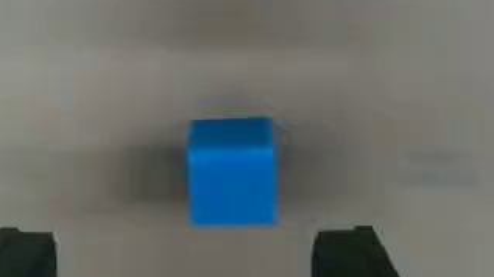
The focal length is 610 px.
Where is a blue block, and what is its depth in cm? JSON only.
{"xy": [231, 170], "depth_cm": 23.8}
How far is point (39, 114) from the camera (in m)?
0.273
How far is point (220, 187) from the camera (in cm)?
24.0
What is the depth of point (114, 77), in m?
0.269
